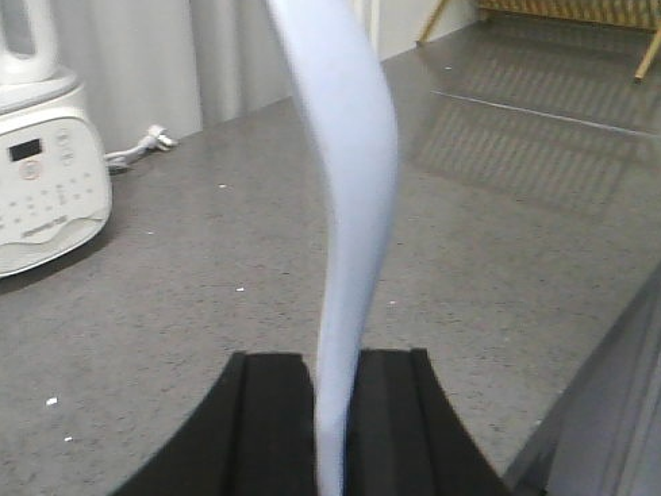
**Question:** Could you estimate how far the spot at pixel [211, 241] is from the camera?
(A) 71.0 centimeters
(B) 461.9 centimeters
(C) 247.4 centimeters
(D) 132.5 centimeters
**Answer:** (A) 71.0 centimeters

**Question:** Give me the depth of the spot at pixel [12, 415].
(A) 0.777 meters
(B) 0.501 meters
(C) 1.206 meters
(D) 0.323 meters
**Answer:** (B) 0.501 meters

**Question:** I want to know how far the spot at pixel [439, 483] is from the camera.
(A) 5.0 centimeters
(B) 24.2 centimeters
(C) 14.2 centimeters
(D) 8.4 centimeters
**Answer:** (D) 8.4 centimeters

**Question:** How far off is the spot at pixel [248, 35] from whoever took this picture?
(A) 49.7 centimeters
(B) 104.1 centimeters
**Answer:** (B) 104.1 centimeters

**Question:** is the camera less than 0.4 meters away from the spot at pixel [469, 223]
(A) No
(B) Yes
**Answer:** (A) No

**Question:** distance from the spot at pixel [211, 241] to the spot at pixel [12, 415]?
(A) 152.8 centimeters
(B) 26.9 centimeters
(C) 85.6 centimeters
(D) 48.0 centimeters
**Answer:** (B) 26.9 centimeters

